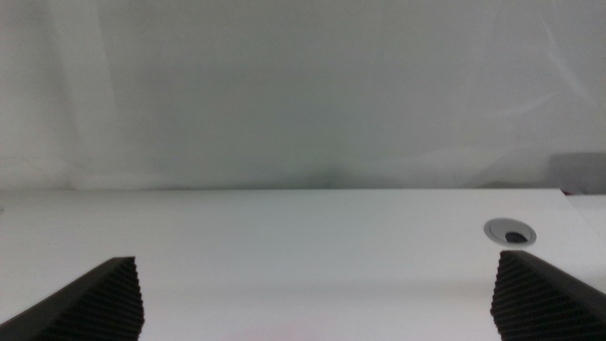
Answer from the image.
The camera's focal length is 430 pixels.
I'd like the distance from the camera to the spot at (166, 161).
About 61.4 centimeters.
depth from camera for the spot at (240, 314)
About 40.9 centimeters.
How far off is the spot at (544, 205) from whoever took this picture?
About 55.3 centimeters.
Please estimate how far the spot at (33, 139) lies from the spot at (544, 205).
About 69.2 centimeters.
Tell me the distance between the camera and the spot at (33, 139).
About 59.7 centimeters.
